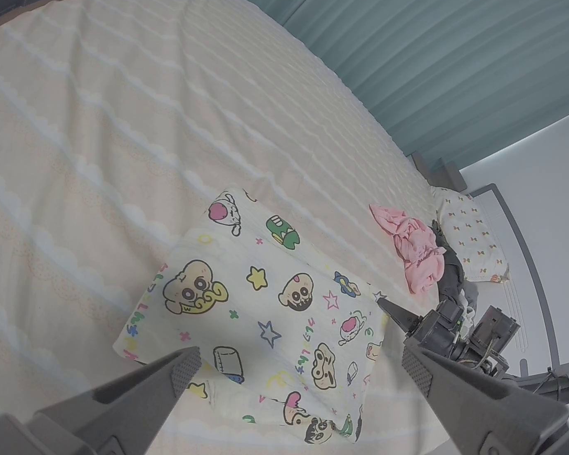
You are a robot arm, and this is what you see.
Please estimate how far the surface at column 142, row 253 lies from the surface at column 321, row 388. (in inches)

~8.8 in

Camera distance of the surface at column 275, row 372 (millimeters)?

~161 mm

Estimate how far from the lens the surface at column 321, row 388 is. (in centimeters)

~18.5 cm

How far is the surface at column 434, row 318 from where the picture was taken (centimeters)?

~24.0 cm

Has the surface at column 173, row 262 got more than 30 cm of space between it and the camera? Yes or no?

No

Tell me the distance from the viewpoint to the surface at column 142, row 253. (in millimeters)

~181 mm

